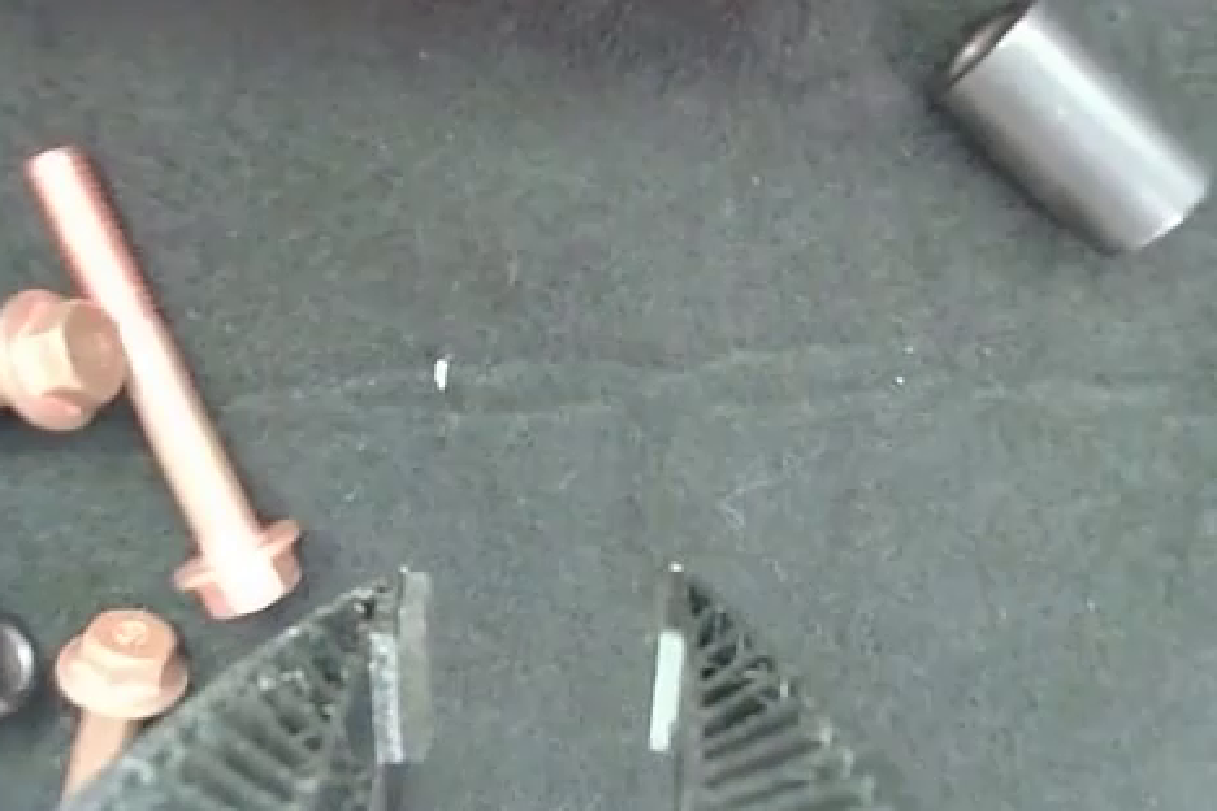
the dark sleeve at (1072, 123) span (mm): 39
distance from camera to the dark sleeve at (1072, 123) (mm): 162
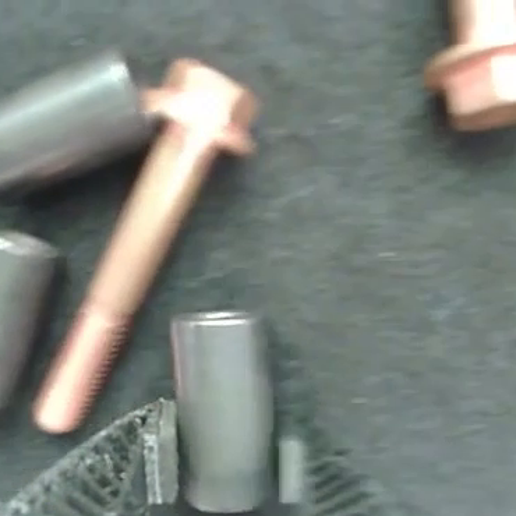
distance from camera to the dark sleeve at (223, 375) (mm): 115
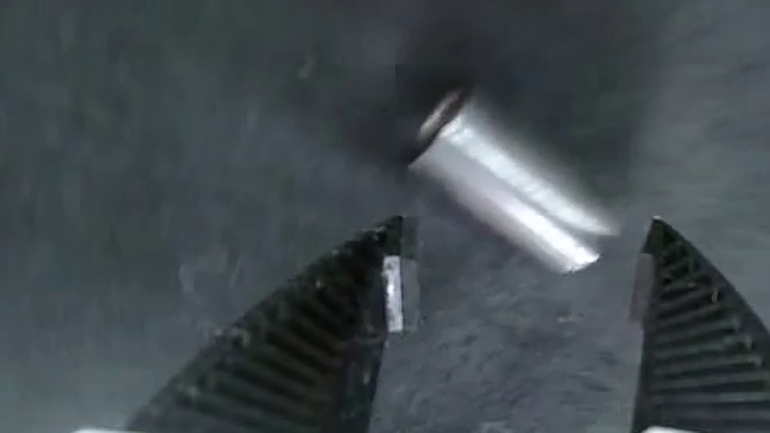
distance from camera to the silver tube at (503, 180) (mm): 129
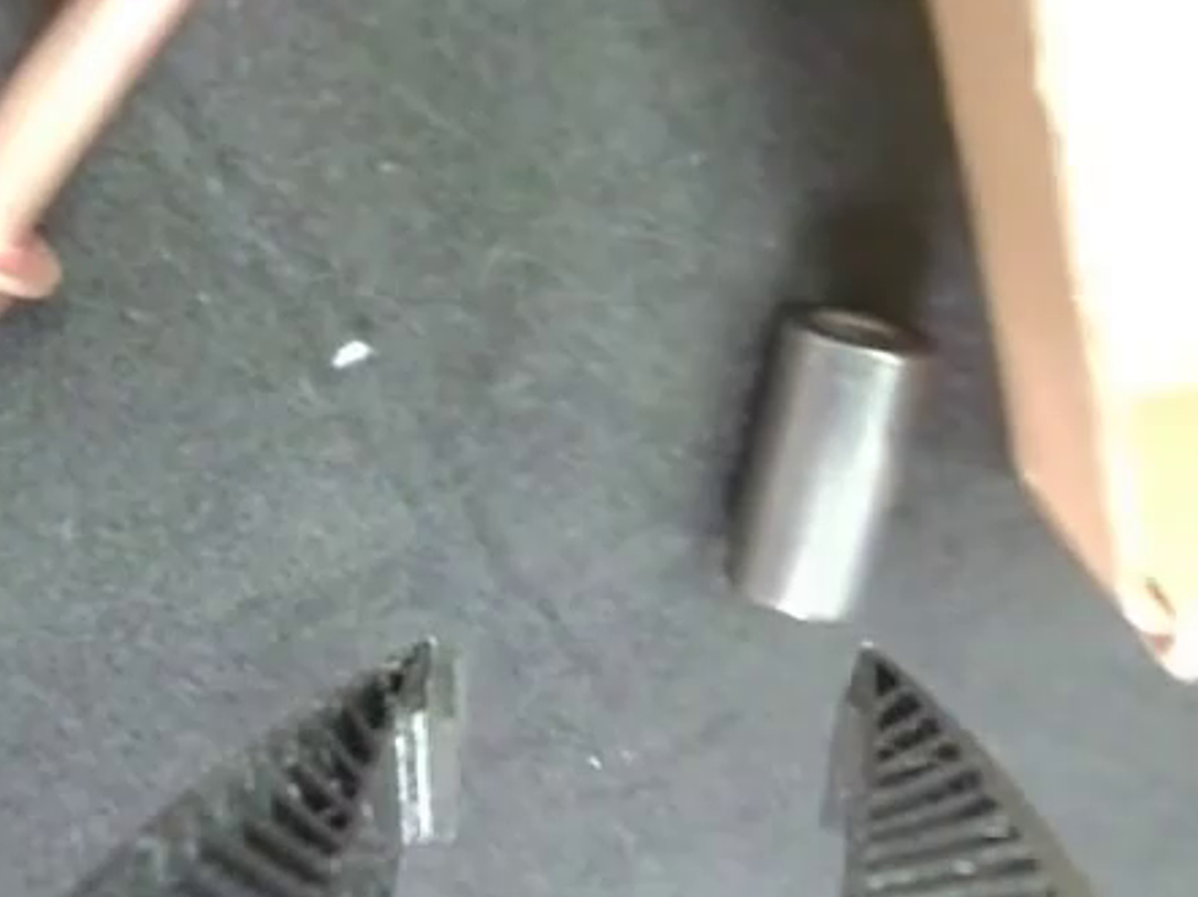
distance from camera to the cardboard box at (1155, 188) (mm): 150
